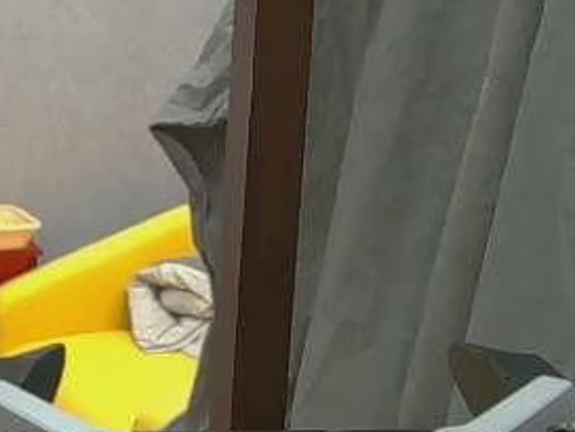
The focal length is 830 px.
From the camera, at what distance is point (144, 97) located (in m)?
2.096

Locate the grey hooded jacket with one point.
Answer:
(468,55)

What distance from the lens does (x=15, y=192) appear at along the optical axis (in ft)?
6.250

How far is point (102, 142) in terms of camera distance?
6.623 feet

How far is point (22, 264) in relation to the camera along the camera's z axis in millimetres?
1753

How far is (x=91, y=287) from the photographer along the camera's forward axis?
1736 millimetres

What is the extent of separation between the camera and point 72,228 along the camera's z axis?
2002 mm

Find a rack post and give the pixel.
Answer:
(272,32)

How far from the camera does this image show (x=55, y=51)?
1905 mm

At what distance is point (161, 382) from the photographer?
4.913 ft
